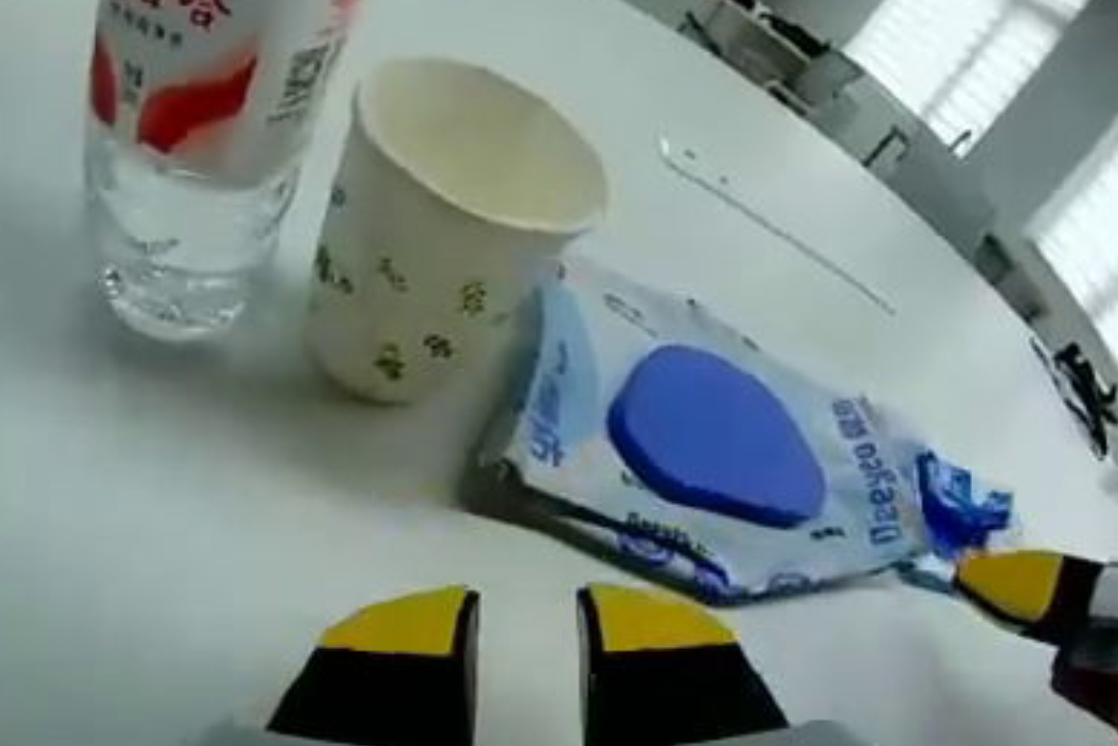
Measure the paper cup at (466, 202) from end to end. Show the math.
Physical size: about 9.6 cm
Opposite edges: (415, 398), (500, 75)
Apparent size = sqrt((500 - 415)^2 + (398 - 75)^2) = 334 px
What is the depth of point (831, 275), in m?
0.466
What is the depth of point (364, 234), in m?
0.130
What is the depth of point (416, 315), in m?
0.142
